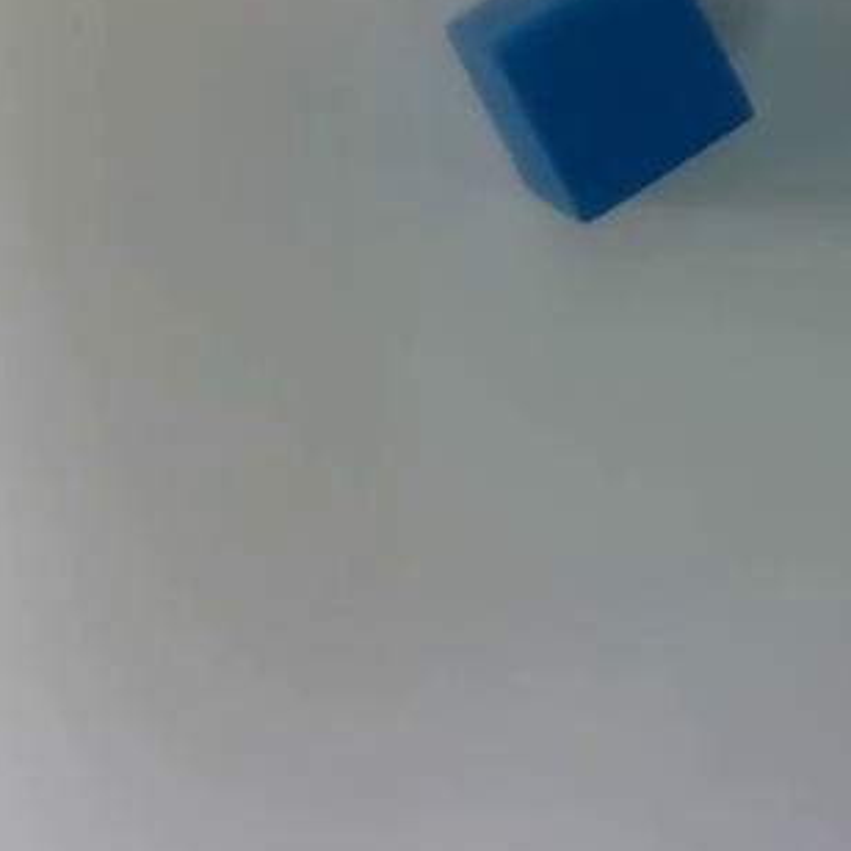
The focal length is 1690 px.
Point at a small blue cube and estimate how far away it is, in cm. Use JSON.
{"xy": [600, 70], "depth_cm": 23.7}
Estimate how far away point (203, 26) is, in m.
0.245
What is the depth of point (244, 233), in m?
0.252
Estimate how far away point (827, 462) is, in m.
0.292
